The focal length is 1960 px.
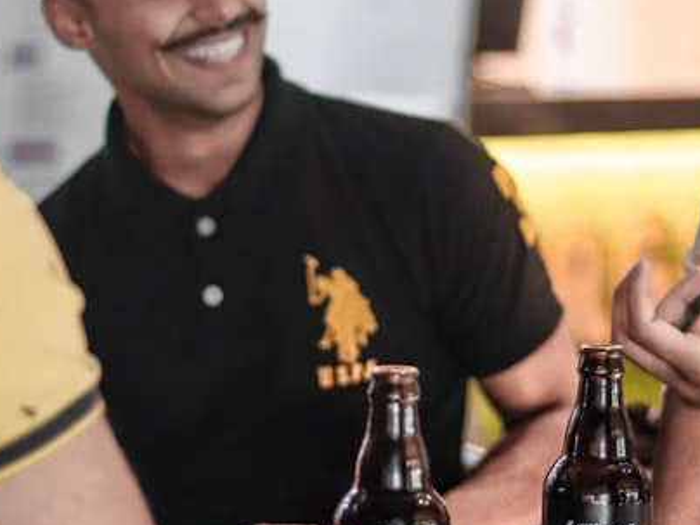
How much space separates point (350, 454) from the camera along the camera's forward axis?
2.73m

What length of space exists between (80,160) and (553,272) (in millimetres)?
2030

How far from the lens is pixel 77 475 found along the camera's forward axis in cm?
123

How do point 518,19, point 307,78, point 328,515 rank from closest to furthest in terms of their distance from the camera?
1. point 328,515
2. point 307,78
3. point 518,19

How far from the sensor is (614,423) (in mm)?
1663

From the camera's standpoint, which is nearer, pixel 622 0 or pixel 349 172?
pixel 349 172

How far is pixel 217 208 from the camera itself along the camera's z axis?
2793mm

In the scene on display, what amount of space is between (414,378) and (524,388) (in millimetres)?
1300

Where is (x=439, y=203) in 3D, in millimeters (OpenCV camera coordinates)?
(128, -84, 2795)

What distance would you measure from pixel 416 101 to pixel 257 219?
92cm

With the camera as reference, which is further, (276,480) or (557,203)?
(557,203)

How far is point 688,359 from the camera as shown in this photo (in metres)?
1.91

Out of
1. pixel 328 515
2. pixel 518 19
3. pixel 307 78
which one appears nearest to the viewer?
pixel 328 515

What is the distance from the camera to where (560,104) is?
4.90 metres

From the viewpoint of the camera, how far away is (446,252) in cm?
277

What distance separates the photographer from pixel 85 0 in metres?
2.93

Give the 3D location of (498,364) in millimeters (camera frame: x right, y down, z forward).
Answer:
(209, 144, 2757)

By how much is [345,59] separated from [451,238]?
0.97 metres

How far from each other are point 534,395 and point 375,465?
131 centimetres

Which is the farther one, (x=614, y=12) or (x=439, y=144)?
(x=614, y=12)

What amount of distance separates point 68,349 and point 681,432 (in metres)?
1.22

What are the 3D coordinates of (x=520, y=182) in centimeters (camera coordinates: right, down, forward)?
(45, -21, 512)

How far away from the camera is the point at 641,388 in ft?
16.2
